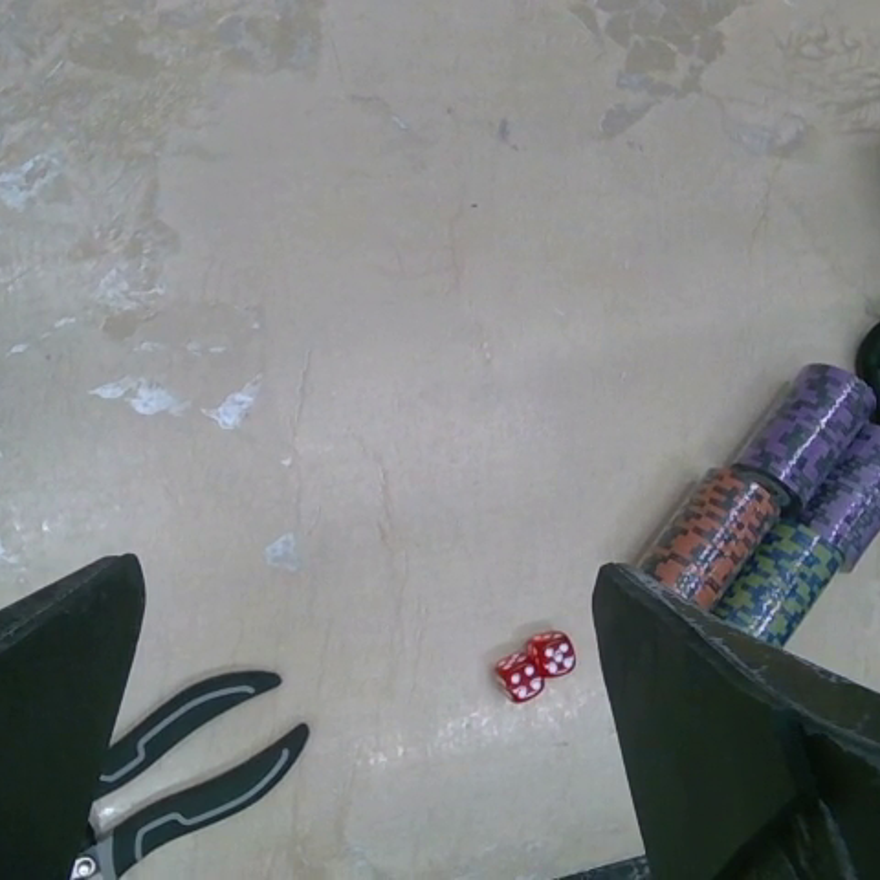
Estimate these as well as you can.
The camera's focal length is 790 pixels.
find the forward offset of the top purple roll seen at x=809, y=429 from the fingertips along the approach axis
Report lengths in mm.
178 mm

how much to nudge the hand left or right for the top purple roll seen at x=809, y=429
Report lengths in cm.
20.2 cm right

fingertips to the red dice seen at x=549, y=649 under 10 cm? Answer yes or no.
no

